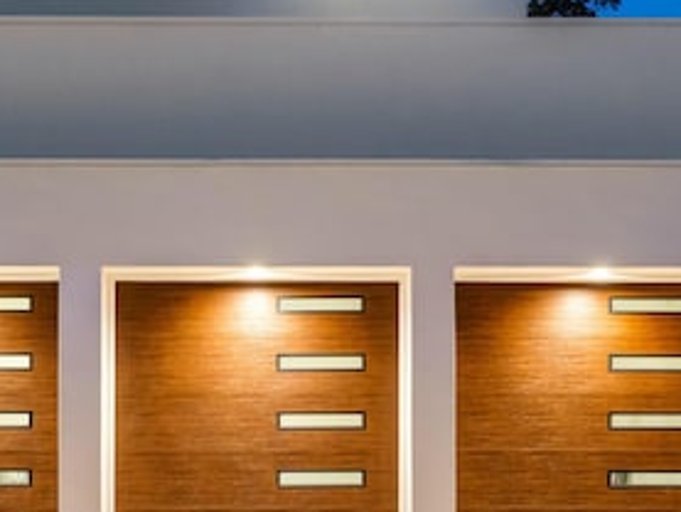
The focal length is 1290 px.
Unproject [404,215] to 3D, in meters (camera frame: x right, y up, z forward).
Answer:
(0.56, 0.36, 11.54)

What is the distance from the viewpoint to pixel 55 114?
1228 cm

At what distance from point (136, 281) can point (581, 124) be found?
4.53 meters

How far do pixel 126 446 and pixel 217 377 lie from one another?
1046 millimetres

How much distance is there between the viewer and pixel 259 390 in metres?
11.9

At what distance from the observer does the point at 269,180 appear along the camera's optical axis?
1145 cm

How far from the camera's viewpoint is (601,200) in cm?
1168

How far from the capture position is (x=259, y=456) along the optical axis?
11875 mm

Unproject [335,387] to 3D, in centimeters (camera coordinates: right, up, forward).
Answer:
(-5, -122, 1200)

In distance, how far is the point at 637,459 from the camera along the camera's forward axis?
1215 cm

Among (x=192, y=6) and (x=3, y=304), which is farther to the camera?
(x=192, y=6)

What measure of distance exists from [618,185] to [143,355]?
4558 mm

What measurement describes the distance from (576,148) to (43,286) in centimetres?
525

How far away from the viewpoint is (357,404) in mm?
12003

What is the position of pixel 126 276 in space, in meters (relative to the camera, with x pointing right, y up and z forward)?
(-1.97, -0.19, 11.81)

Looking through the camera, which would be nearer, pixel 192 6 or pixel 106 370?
pixel 106 370

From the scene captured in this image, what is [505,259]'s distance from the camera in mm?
11578

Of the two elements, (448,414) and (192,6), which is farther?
(192,6)

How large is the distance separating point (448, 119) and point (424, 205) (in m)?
1.34

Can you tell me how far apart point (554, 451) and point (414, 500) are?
1.54 metres

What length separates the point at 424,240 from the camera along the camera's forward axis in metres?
11.5
